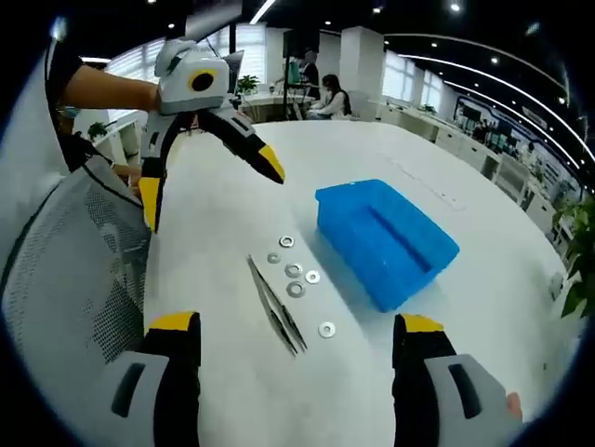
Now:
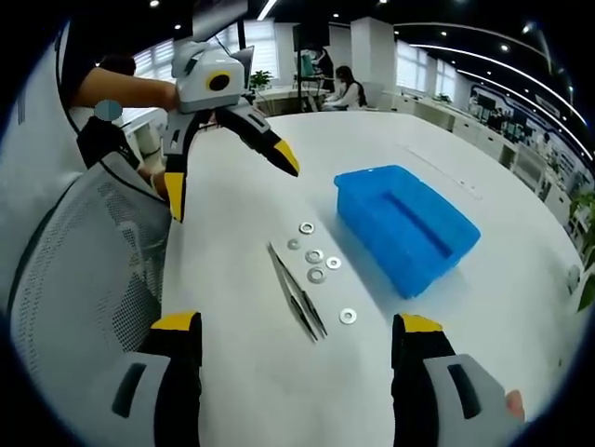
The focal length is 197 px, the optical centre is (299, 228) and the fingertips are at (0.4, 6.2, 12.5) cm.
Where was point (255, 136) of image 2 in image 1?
[238, 141]
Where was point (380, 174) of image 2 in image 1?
[361, 188]
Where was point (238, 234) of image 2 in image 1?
[218, 246]
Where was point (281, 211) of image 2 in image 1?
[261, 224]
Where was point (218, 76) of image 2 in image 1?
[201, 75]
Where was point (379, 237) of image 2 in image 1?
[359, 251]
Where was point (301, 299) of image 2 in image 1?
[281, 313]
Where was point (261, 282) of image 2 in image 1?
[241, 296]
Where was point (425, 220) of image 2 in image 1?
[405, 234]
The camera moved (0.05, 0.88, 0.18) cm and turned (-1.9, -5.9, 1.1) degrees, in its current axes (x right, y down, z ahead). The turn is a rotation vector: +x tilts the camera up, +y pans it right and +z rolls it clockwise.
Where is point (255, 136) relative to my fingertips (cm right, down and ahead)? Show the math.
Same point in image 1: (238, 141)
Lens distortion: small
Without the rotation = (238, 141) rotated by (1.9, 5.9, -1.1) degrees = (257, 137)
Parallax in x = 257 - 255 = 2 px, too small to triangulate
Depth by eye ≈ 22.2 cm
Right of the camera ≈ -5.5 cm
Down from the camera ≈ -11.4 cm
Offset = (right, down, depth) - fingertips = (-5.5, -11.4, 22.2) - (0.4, 6.2, 12.5) = (-5.9, -17.6, 9.7) cm
Between the fingers? no
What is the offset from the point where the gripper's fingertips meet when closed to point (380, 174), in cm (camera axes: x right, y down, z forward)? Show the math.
Same point in image 1: (361, 188)
Lens distortion: small
Without the rotation = (361, 188) rotated by (1.9, 5.9, -1.1) degrees = (384, 178)
Parallax in x = 384 - 380 = 4 px, too small to triangulate
Depth by eye ≈ 26.4 cm
Right of the camera ≈ 11.9 cm
Down from the camera ≈ -7.9 cm
Offset = (right, down, depth) - fingertips = (11.9, -7.9, 26.4) - (0.4, 6.2, 12.5) = (11.5, -14.1, 13.9) cm
Between the fingers? no
